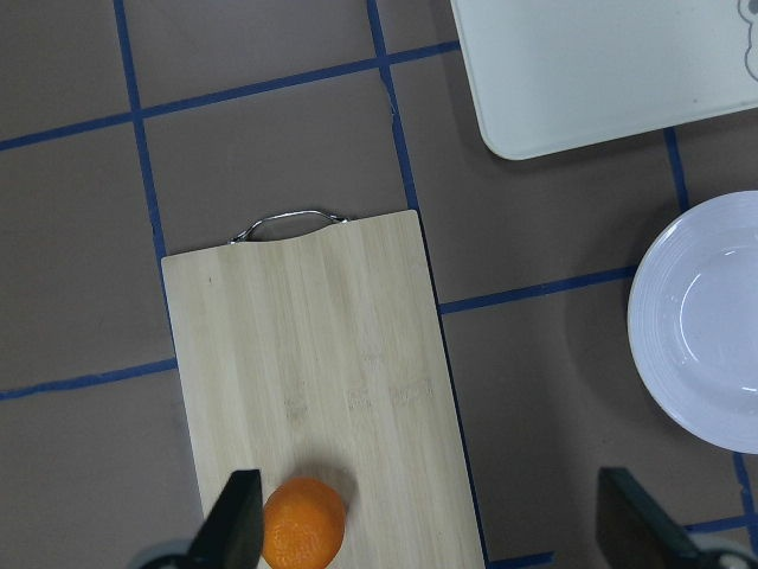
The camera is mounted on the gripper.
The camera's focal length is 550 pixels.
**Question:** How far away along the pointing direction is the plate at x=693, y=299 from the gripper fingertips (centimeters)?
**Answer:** 32.8 cm.

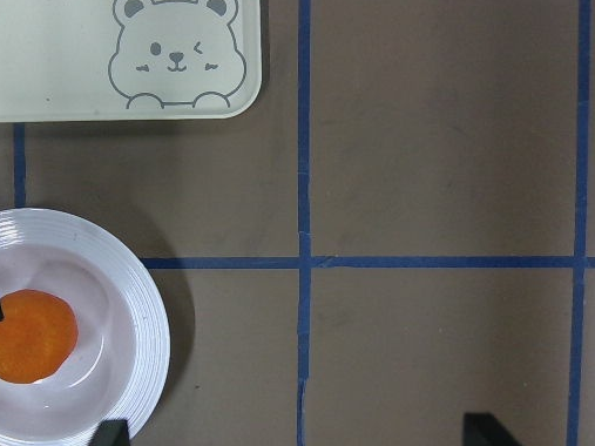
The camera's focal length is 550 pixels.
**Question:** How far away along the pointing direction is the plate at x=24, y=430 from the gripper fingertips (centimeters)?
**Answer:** 28.6 cm.

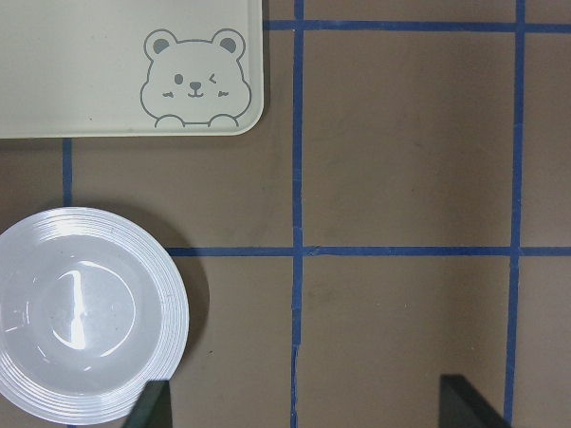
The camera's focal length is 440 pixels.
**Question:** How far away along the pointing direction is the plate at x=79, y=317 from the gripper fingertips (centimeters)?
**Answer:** 30.3 cm.

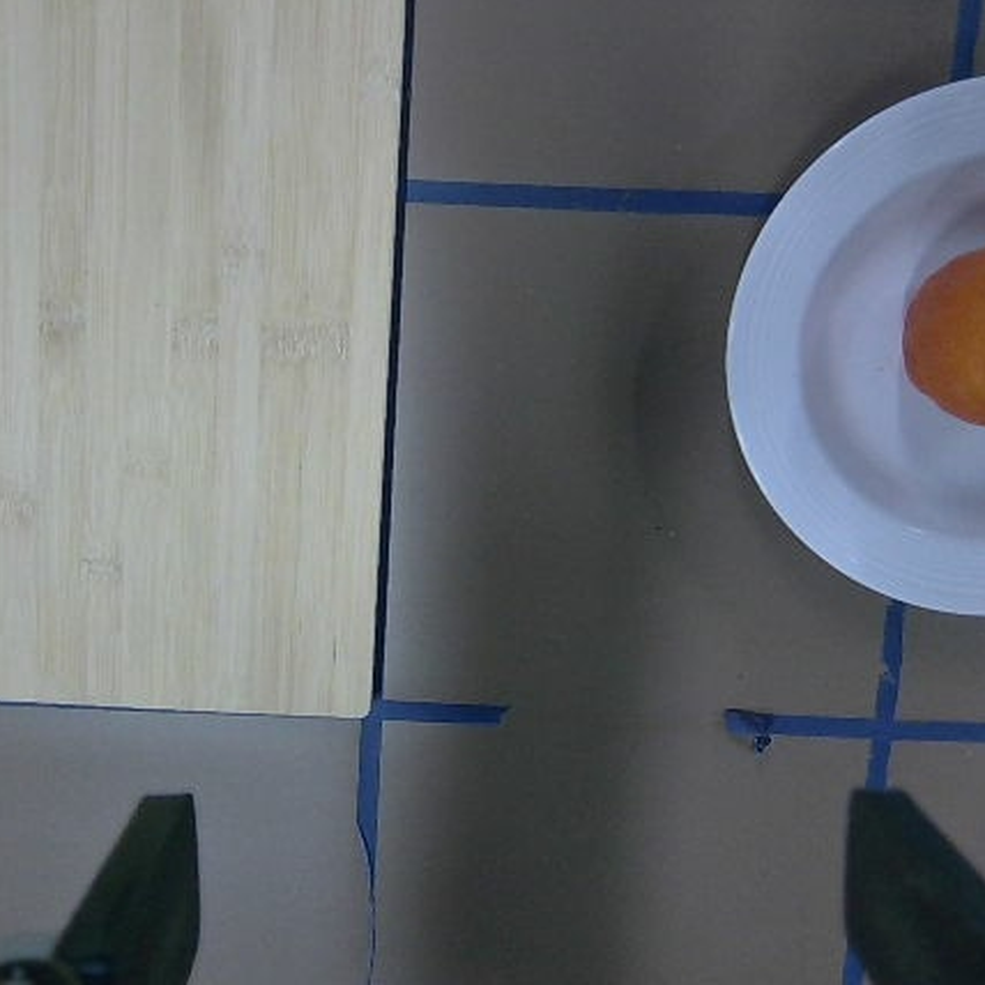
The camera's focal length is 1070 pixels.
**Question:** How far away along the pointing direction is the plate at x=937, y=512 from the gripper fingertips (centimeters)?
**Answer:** 31.1 cm.

